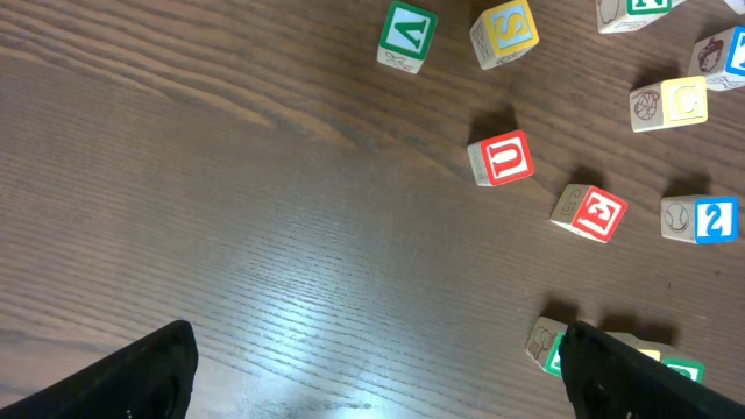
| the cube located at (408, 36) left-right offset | 2.0 cm to the right. |
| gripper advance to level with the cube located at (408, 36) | 18.6 cm. |
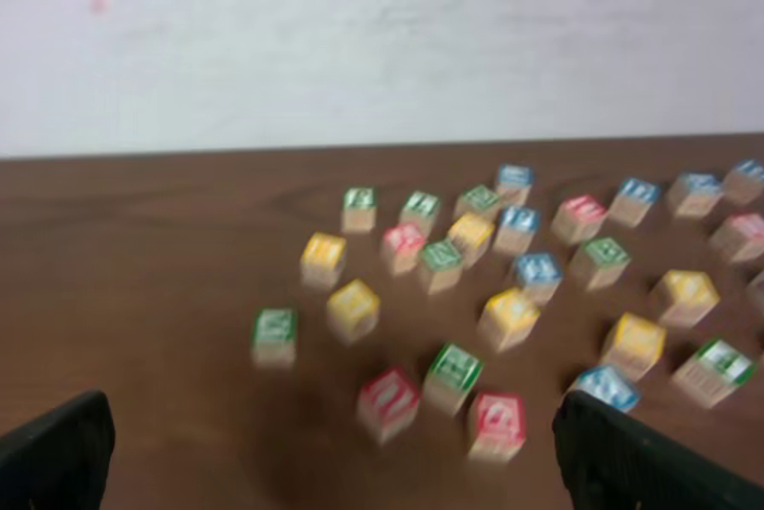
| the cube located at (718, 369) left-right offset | 27.2 cm to the right. |
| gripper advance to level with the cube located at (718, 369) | 18.1 cm. |
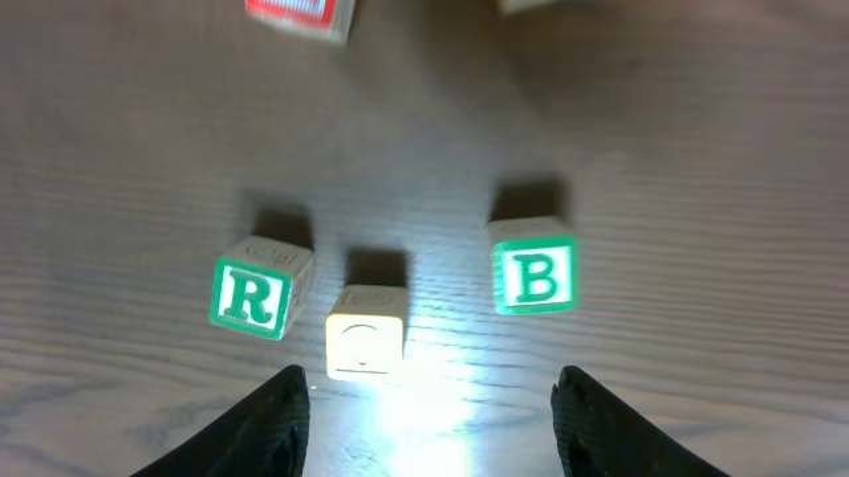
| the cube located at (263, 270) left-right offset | 6.2 cm to the left. |
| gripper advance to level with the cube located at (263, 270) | 7.1 cm. |
